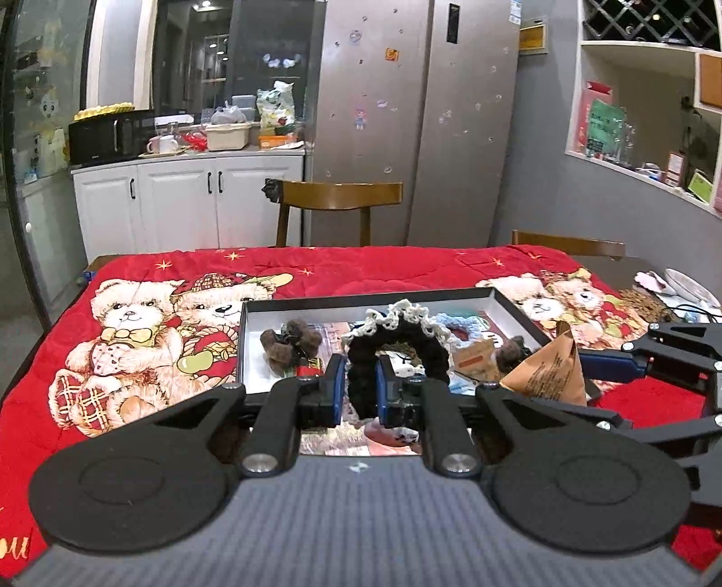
The range from the camera to pixel (590,216) is 108.9 centimeters.
From the viewpoint of this photo, pixel (495,314) is 42.2 centimeters away.
Between the red bear-print cloth seen at (136,325) and the fridge seen at (415,118), the more distant from the lens is the fridge.
Measured in 3D, the distance from the fridge seen at (415,118) to the red bear-print cloth seen at (136,325) is 130.4 centimeters.
Seen from the camera, the black box seen at (361,300) lies at a depth of 38.6 centimeters.
The depth of pixel (321,113) is 120.4 centimeters.
The camera is separated from pixel (299,165) by 161.3 centimeters.
